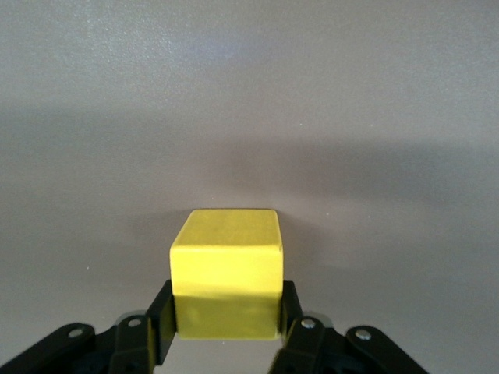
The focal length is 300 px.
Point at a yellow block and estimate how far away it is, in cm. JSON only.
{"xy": [226, 252], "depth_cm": 12.6}
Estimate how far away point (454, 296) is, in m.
0.181
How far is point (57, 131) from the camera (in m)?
0.165
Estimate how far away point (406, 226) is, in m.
0.170
